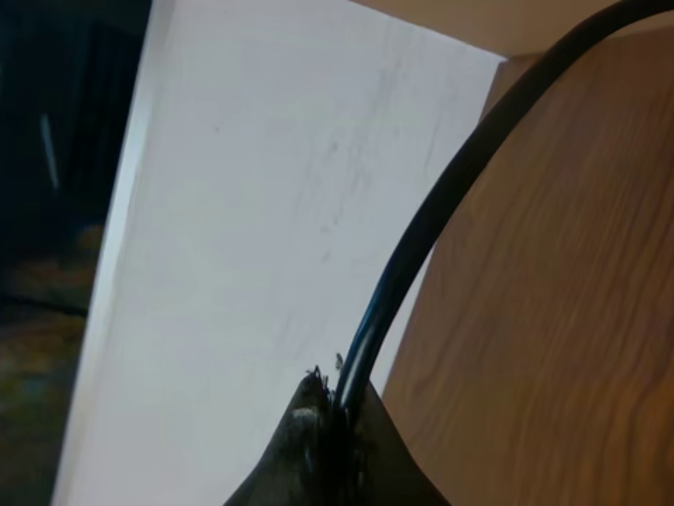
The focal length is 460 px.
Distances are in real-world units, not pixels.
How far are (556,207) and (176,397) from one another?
1.523ft

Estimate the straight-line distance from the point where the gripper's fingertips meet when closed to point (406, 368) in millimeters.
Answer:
493

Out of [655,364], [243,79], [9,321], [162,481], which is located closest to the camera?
[655,364]

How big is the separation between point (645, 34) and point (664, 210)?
0.478 feet

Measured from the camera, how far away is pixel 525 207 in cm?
43.0

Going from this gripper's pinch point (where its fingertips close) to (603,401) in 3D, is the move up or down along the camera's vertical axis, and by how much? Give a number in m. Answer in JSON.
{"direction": "down", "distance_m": 0.067}

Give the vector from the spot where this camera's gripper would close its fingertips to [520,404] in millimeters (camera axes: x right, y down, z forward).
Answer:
(154, 91, 286)

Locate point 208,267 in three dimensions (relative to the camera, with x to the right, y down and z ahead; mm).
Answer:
(-146, 17, 514)

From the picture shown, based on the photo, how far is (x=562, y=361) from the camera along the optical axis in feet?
1.152

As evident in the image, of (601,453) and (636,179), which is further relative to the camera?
(636,179)

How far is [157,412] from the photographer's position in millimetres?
545

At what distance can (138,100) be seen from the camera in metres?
0.453

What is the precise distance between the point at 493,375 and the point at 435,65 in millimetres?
340

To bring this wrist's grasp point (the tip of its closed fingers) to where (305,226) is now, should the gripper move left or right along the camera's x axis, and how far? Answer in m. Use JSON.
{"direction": "left", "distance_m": 0.034}

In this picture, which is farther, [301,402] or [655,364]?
[655,364]

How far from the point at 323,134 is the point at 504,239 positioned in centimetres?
22.2

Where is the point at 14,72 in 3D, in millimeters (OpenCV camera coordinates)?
(-1365, -764, 1876)

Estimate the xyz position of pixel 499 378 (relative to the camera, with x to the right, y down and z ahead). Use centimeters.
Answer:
(14.5, 11.2, 41.0)

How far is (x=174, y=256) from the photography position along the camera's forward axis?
50.1 cm

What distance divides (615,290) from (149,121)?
44.2 cm

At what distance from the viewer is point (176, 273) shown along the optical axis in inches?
19.96

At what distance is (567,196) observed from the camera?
38.4 centimetres

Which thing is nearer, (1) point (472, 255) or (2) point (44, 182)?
(1) point (472, 255)

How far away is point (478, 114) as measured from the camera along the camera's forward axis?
21.40 inches

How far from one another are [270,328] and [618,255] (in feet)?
1.217

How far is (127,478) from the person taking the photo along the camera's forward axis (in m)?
0.560

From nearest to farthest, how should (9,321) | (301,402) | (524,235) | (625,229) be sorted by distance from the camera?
1. (301,402)
2. (625,229)
3. (524,235)
4. (9,321)
